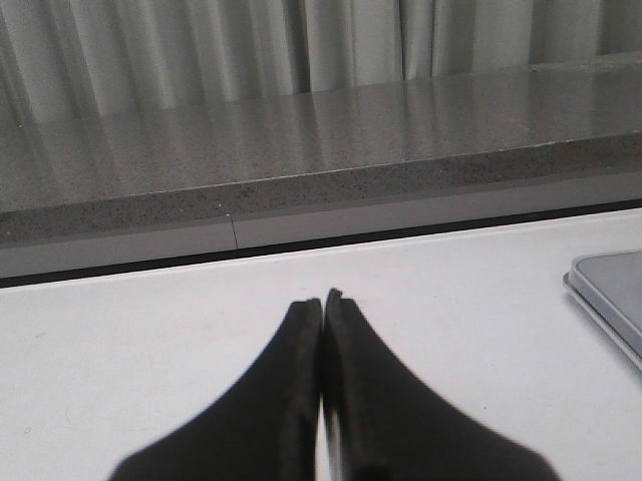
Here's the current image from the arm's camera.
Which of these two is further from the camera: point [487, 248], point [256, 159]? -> point [256, 159]
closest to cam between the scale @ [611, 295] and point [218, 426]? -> point [218, 426]
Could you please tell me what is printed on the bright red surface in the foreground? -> The surface in the foreground is actually white rather than bright red, and I see no printing on it.
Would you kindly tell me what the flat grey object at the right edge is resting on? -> It is resting on the white surface.
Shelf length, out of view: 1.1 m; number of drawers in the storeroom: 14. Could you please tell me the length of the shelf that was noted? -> The noted shelf length is 1.1 m.
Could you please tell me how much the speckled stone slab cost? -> I'm sorry, but the price of the slab can't be told from a photo.
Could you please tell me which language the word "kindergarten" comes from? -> German.
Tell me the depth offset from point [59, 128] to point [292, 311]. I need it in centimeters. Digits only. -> -93.1
